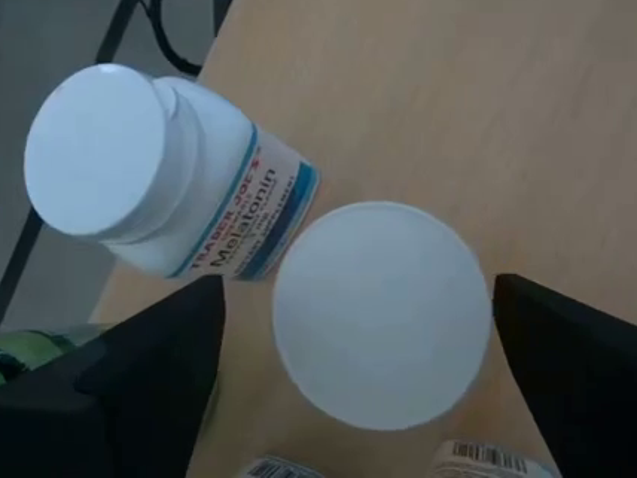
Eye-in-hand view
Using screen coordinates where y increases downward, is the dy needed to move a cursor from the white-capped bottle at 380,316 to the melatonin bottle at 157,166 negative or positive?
negative
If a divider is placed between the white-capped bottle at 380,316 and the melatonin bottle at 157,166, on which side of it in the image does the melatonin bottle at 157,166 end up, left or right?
left
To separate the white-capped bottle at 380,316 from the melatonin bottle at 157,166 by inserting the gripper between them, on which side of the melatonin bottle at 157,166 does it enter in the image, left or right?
right
